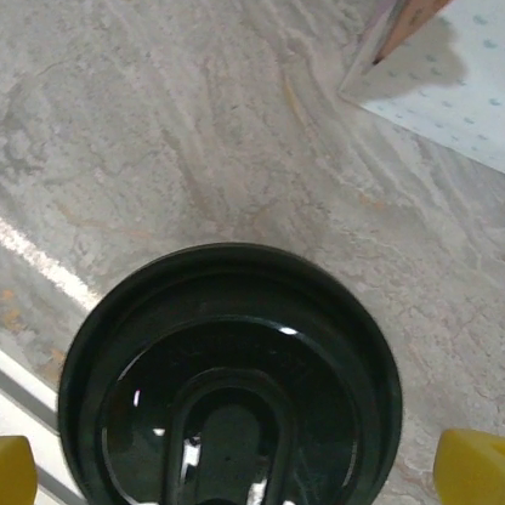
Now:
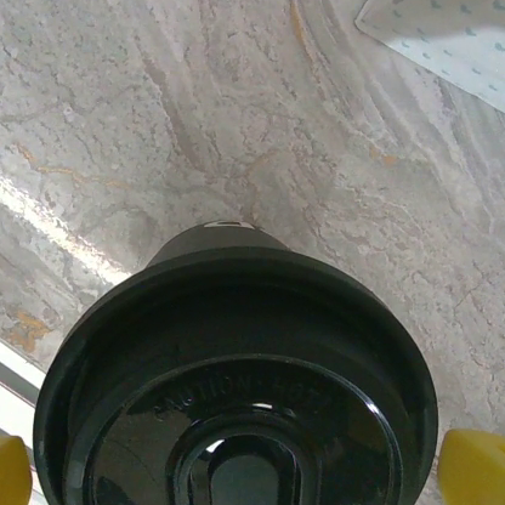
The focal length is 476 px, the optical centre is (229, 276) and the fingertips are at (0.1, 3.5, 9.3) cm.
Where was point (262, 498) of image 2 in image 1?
[244, 449]
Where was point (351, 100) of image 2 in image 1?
[340, 156]
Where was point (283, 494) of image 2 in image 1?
[259, 450]
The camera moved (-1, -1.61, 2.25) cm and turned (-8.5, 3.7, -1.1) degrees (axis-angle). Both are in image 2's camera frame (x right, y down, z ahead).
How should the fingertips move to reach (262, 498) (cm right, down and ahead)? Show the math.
In image 1: (244, 449)
Lens distortion: small
Corrected for the turn = (244, 449) rotated by (8.5, -3.7, 1.1) degrees = (211, 373)
Parallax in y = 373 - 498 = -125 px
Pixels from centre = 373 - 276 = 97 px
Depth = (focal length * move down - pixels from centre * move ahead) / parallax = (476 * (-1.61) - 97 * 2.25) / (-125) = (-766.36 - 218.25) / (-125) = -984.61 / (-125) = 7.9 cm
Right of the camera = (x - centre x) * depth / focal length = (262 - 229) * 7.9 / 476 = 0.5 cm
Down from the camera = (y - centre y) * depth / focal length = (498 - 276) * 7.9 / 476 = 3.7 cm
From the fingertips = (right, down, depth) - fingertips = (0.5, 3.7, 7.9) - (0.1, 3.5, 9.3) = (0.4, 0.2, -1.4) cm
Would the fingertips close on that exact spot? yes
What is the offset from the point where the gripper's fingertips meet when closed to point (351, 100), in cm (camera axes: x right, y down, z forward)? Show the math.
In image 1: (340, 156)
Lens distortion: small
Corrected for the turn = (340, 156) rotated by (8.5, -3.7, 1.1) degrees = (316, 82)
Parallax in x = 316 - 351 = -35 px
Pixels from centre = 316 - 229 = 87 px
Depth = (focal length * move right - pixels from centre * move ahead) / parallax = (476 * (-1) - 87 * 2.25) / (-35) = (-476 - 195.75) / (-35) = -671.75 / (-35) = 19.2 cm
Right of the camera = (x - centre x) * depth / focal length = (351 - 229) * 19.2 / 476 = 4.9 cm
Down from the camera = (y - centre y) * depth / focal length = (100 - 276) * 19.2 / 476 = -7.1 cm
From the fingertips = (right, down, depth) - fingertips = (4.9, -7.1, 19.2) - (0.1, 3.5, 9.3) = (4.8, -10.6, 9.9) cm
Would the fingertips close on that exact spot? no
